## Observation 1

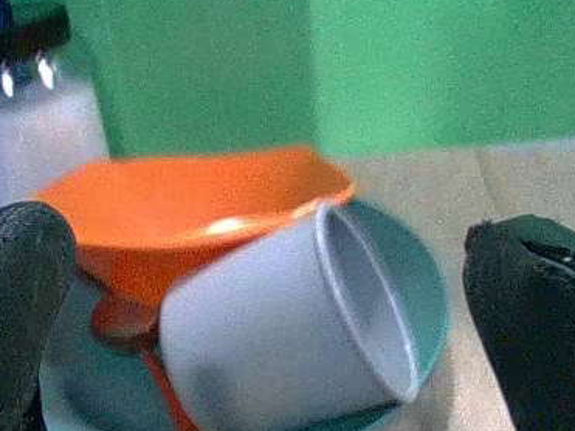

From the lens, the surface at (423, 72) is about 493 millimeters away.
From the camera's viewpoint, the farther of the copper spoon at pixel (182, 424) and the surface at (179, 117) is the surface at (179, 117).
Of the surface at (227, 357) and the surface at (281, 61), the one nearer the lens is the surface at (227, 357).
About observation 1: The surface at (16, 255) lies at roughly 75 millimeters from the camera.
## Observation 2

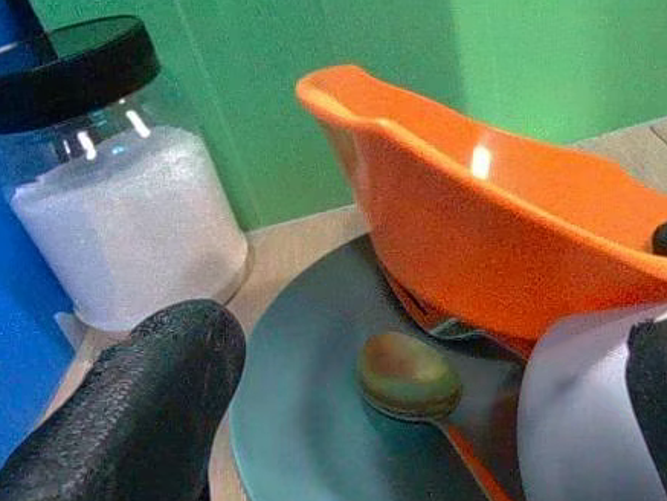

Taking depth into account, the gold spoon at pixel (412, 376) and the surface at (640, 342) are 144 millimeters apart.
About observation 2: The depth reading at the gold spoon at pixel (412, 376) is 233 millimeters.
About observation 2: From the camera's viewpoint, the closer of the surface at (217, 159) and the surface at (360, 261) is the surface at (360, 261).
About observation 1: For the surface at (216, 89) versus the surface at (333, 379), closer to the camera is the surface at (333, 379).
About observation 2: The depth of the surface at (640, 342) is 94 millimeters.
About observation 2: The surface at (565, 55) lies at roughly 401 millimeters from the camera.
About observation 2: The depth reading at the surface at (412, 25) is 383 millimeters.
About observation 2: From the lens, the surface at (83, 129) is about 303 millimeters away.
